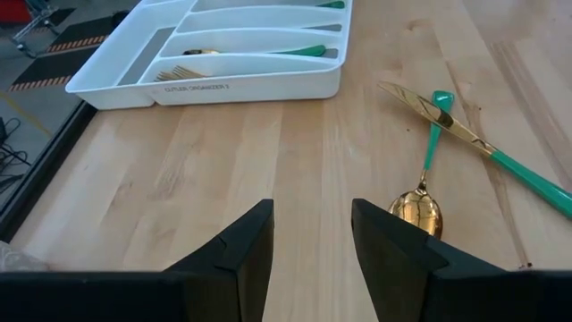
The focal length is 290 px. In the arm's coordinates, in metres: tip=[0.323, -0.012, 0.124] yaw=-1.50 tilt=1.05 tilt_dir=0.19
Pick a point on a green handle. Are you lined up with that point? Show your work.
Green handle: pixel (542, 187)
Spot straight below the gripper: (341, 302)
Offset right in the picture ≈ 0.160 m
Offset up in the picture ≈ 0.070 m
Picture right, in the arm's axes = (cos(yaw), sin(yaw)) = (cos(-1.50), sin(-1.50)) = (0.071, -0.997)
Picture up, in the arm's axes = (-sin(yaw), cos(yaw)) = (0.997, 0.071)
Move = offset right * picture right + offset up * picture up = 0.160 * (0.071, -0.997) + 0.070 * (0.997, 0.071) = (0.081, -0.155) m
New position = tip + move = (0.323, -0.012) + (0.081, -0.155) = (0.404, -0.167) m
Length of the move = sqrt(0.081^2 + (-0.155)^2) = 0.175 m
Lined up (within 0.02 m)? 0.175 >= 0.02, so no
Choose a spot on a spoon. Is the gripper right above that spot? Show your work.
Spoon: pixel (414, 207)
Spot straight below the gripper: (341, 302)
Offset right in the picture ≈ 0.064 m
Offset up in the picture ≈ 0.062 m
Picture right, in the arm's axes = (cos(yaw), sin(yaw)) = (cos(-1.50), sin(-1.50)) = (0.071, -0.997)
Picture up, in the arm's axes = (-sin(yaw), cos(yaw)) = (0.997, 0.071)
Move = offset right * picture right + offset up * picture up = 0.064 * (0.071, -0.997) + 0.062 * (0.997, 0.071) = (0.066, -0.059) m
New position = tip + move = (0.323, -0.012) + (0.066, -0.059) = (0.389, -0.071) m
Length of the move = sqrt(0.066^2 + (-0.059)^2) = 0.089 m
Lined up (within 0.02 m)? 0.089 >= 0.02, so no
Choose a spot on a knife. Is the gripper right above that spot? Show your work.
Knife: pixel (425, 106)
Spot straight below the gripper: (341, 302)
Offset right in the picture ≈ 0.102 m
Offset up in the picture ≈ 0.166 m
Picture right, in the arm's axes = (cos(yaw), sin(yaw)) = (cos(-1.50), sin(-1.50)) = (0.071, -0.997)
Picture up, in the arm's axes = (-sin(yaw), cos(yaw)) = (0.997, 0.071)
Move = offset right * picture right + offset up * picture up = 0.102 * (0.071, -0.997) + 0.166 * (0.997, 0.071) = (0.173, -0.090) m
New position = tip + move = (0.323, -0.012) + (0.173, -0.090) = (0.496, -0.102) m
Length of the move = sqrt(0.173^2 + (-0.090)^2) = 0.195 m
Lined up (within 0.02 m)? 0.195 >= 0.02, so no
